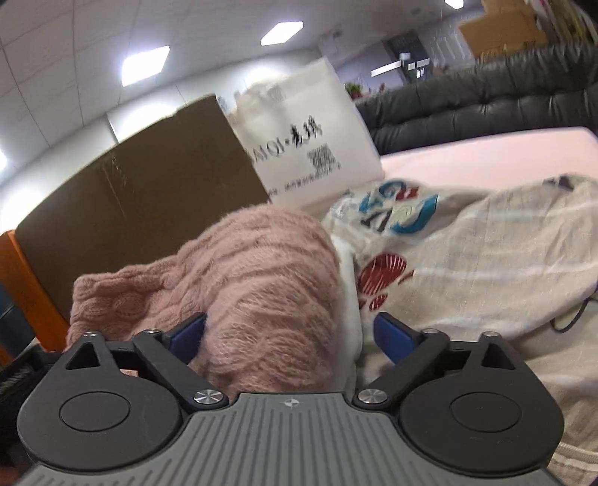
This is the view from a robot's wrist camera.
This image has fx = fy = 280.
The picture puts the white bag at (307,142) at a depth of 482 millimeters.
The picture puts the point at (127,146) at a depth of 343 millimeters.
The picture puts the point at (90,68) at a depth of 1816 millimeters.
